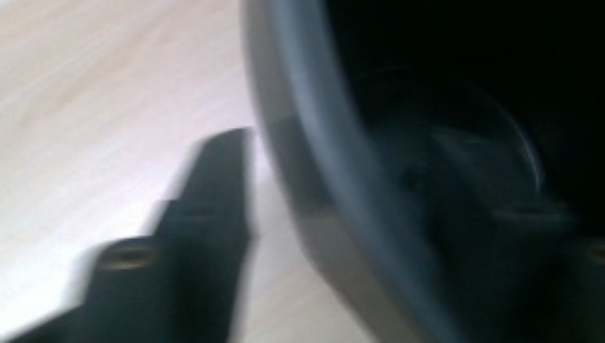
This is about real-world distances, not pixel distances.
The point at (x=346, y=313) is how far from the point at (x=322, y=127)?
0.308 meters or so.
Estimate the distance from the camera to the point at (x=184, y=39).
Somewhere near 0.397 meters.
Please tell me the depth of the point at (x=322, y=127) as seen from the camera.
It's about 0.078 meters away.
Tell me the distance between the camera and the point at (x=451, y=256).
About 0.085 meters.
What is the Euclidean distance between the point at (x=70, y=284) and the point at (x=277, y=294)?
Roughly 0.140 meters in a straight line.
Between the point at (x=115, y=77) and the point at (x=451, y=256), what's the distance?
Somewhere around 0.352 meters.
